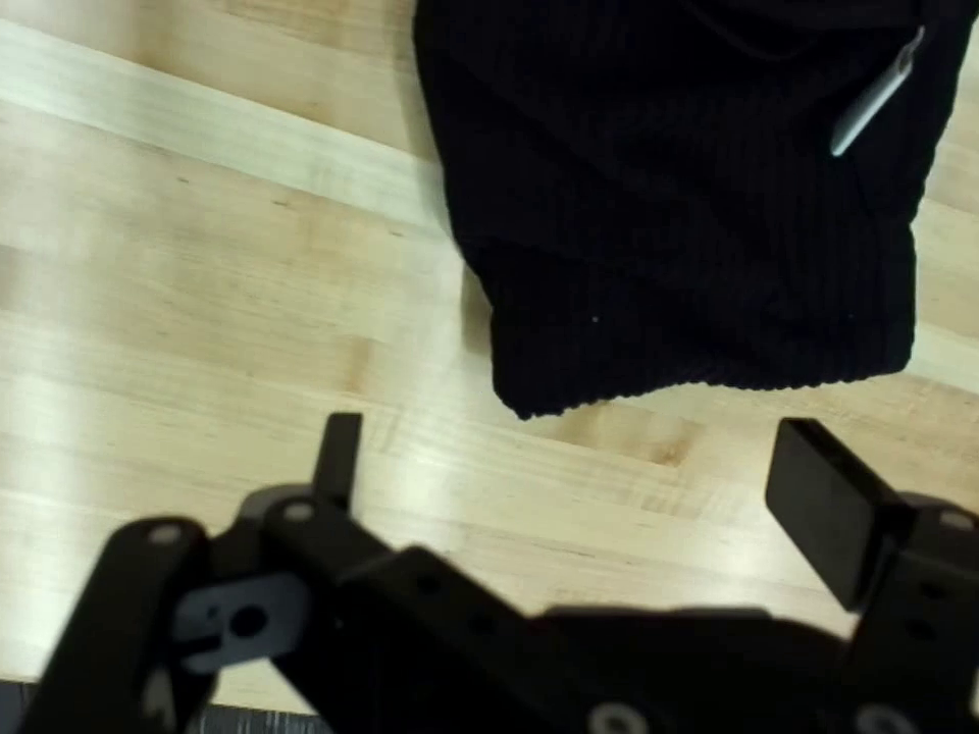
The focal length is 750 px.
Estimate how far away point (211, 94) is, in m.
0.28
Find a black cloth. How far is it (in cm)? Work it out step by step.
Pixel: (689, 251)
Edge pixels: (449, 208), (917, 208)
Apparent span = 917 - 449 = 468 px
True span ≈ 19.6 cm
Depth = focal length * true span / apparent span = 750 * 19.6 / 468 = 31.4 cm
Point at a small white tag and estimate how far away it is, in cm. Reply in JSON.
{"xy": [862, 110], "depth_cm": 27.2}
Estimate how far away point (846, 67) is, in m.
0.26
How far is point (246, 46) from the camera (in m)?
0.28
